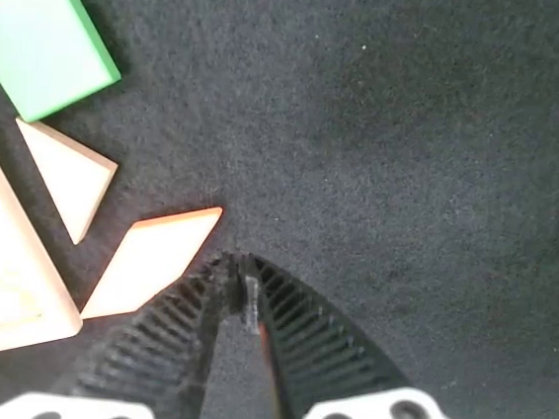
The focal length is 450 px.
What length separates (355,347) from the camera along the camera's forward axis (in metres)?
0.10

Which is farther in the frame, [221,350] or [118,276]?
[221,350]

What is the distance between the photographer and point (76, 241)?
167 millimetres

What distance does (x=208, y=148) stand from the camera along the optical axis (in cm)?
15.9

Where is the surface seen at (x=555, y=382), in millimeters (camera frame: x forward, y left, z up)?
(203, -122, -77)

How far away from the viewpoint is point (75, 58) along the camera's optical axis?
0.455 feet

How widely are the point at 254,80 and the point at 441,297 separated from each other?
0.11 m

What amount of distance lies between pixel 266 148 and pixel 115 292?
8.2 cm

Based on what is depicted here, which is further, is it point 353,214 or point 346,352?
point 353,214

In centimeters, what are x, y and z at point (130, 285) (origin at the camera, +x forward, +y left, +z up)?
(17.4, 5.8, -2.9)

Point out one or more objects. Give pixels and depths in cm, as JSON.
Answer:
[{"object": "orange parallelogram", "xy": [149, 258], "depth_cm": 16.8}]

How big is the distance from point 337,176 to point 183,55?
0.220 ft

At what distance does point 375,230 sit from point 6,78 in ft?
0.45

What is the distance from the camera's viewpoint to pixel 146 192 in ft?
0.54

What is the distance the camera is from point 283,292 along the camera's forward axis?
114 mm

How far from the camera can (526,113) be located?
15.3 centimetres

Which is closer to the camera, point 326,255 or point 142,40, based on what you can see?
point 142,40

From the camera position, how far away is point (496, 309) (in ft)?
0.61
